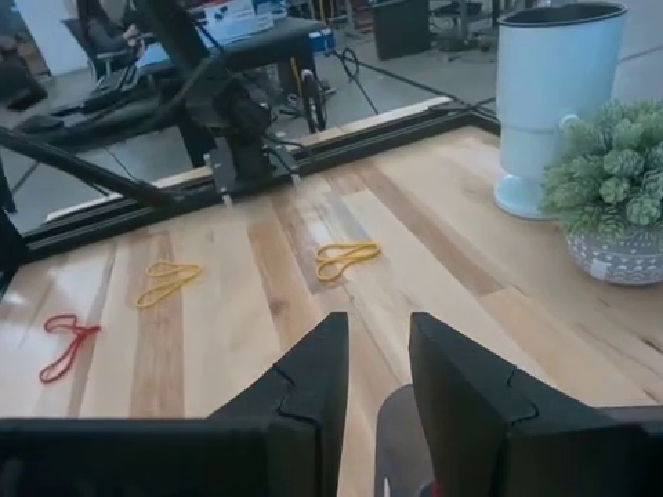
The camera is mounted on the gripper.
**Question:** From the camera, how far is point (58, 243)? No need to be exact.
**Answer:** That's 642 millimetres.

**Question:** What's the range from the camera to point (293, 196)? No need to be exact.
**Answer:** Maybe 650 millimetres.

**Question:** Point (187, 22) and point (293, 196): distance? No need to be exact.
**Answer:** The distance is about 257 millimetres.

